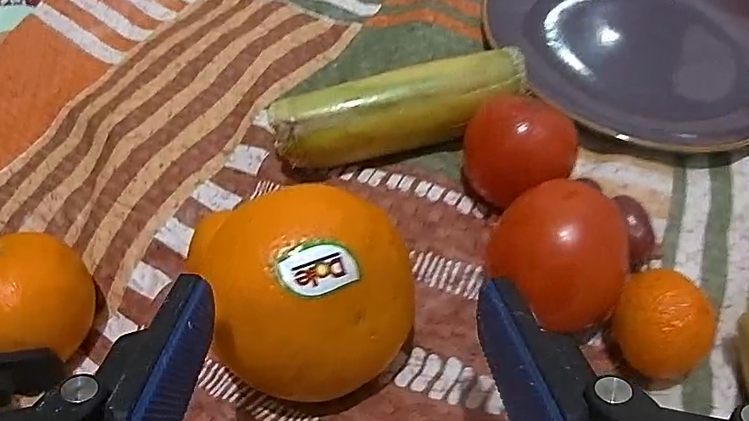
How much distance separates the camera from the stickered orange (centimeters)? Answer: 13.0
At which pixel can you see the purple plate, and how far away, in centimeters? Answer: (637, 39), 26.8 centimeters
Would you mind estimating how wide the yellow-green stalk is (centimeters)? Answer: 3.6
